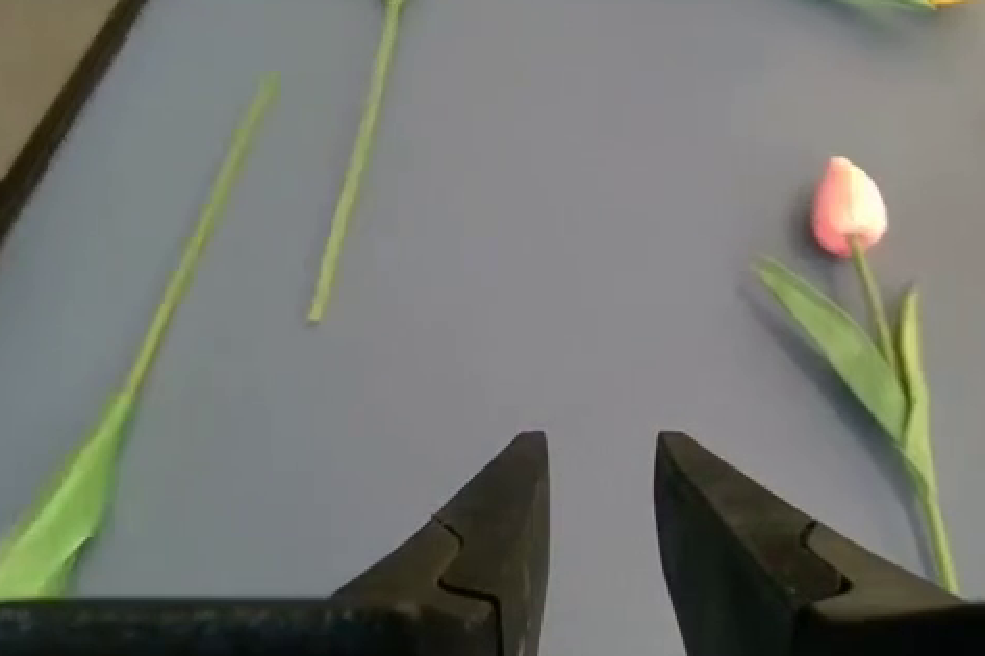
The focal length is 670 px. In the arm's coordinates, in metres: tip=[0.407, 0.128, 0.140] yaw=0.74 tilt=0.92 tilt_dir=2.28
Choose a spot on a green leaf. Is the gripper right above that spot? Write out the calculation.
Green leaf: pixel (834, 332)
Where the gripper would land: (555, 622)
Error right in the image ≈ 0.113 m
Error up in the image ≈ 0.107 m
Image right, in the arm's axes = (cos(yaw), sin(yaw)) = (cos(0.74), sin(0.74)) = (0.738, 0.674)
Image up, in the arm's axes = (-sin(yaw), cos(yaw)) = (-0.674, 0.738)
Move = error right × image right + error up × image up = 0.113 × (0.738, 0.674) + 0.107 × (-0.674, 0.738) = (0.011, 0.155) m
Target = tip + move = (0.407, 0.128) + (0.011, 0.155) = (0.418, 0.283) m
Length of the move = √(0.011² + 0.155²) = 0.155 m
Lined up (within 0.02 m)? 0.155 ≥ 0.02, so no
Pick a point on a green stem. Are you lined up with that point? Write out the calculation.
Green stem: pixel (361, 148)
Where the gripper would land: (555, 622)
Error right in the image ≈ -0.091 m
Error up in the image ≈ 0.208 m
Image right, in the arm's axes = (cos(yaw), sin(yaw)) = (cos(0.74), sin(0.74)) = (0.738, 0.674)
Image up, in the arm's axes = (-sin(yaw), cos(yaw)) = (-0.674, 0.738)
Move = error right × image right + error up × image up = -0.091 × (0.738, 0.674) + 0.208 × (-0.674, 0.738) = (-0.207, 0.092) m
Target = tip + move = (0.407, 0.128) + (-0.207, 0.092) = (0.200, 0.220) m
Length of the move = √((-0.207)² + 0.092²) = 0.227 m
Lined up (within 0.02 m)? 0.227 ≥ 0.02, so no
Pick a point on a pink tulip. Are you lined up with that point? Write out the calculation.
Pink tulip: pixel (848, 203)
Where the gripper would land: (555, 622)
Error right in the image ≈ 0.128 m
Error up in the image ≈ 0.167 m
Image right, in the arm's axes = (cos(yaw), sin(yaw)) = (cos(0.74), sin(0.74)) = (0.738, 0.674)
Image up, in the arm's axes = (-sin(yaw), cos(yaw)) = (-0.674, 0.738)
Move = error right × image right + error up × image up = 0.128 × (0.738, 0.674) + 0.167 × (-0.674, 0.738) = (-0.018, 0.210) m
Target = tip + move = (0.407, 0.128) + (-0.018, 0.210) = (0.389, 0.338) m
Length of the move = √((-0.018)² + 0.210²) = 0.211 m
Lined up (within 0.02 m)? 0.211 ≥ 0.02, so no
